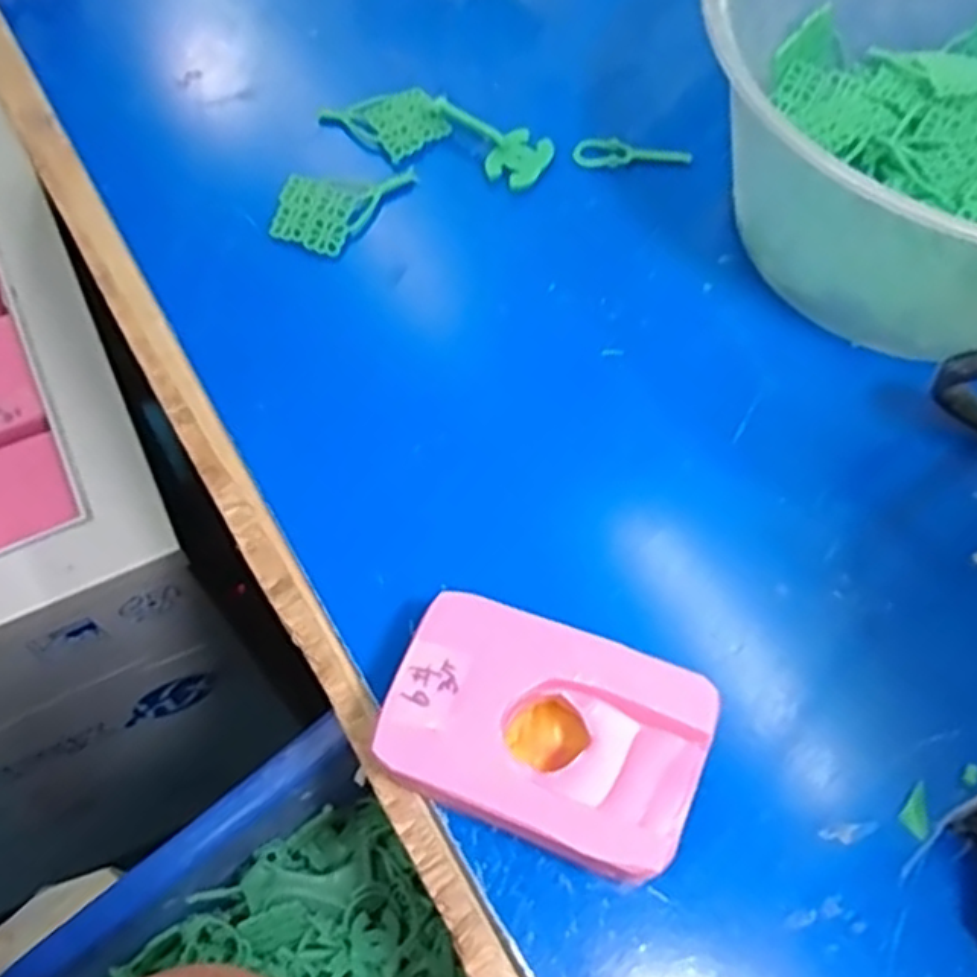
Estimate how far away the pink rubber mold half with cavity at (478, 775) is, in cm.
22.3
